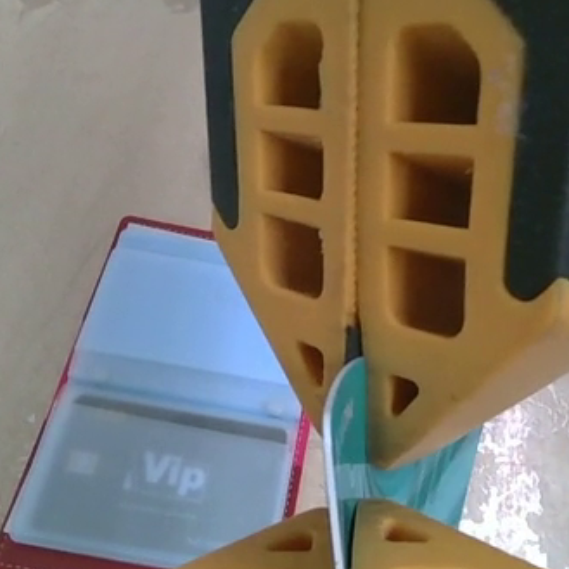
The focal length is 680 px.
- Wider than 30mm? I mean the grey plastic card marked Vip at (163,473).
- yep
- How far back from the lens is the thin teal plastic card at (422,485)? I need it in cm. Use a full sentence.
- In camera coordinates, the thin teal plastic card at (422,485) has a depth of 11cm.
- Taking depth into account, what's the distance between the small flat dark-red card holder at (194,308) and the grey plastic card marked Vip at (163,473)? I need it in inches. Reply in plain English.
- Straight-line distance, the small flat dark-red card holder at (194,308) to the grey plastic card marked Vip at (163,473): 3in.
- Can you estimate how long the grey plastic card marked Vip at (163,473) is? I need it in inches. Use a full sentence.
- The span of the grey plastic card marked Vip at (163,473) along its longest direction is 4in.
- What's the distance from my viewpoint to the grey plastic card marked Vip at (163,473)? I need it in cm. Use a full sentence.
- The distance from the camera to the grey plastic card marked Vip at (163,473) is 26cm.
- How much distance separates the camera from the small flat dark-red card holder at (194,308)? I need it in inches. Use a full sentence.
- The small flat dark-red card holder at (194,308) lies at roughly 12in from the camera.
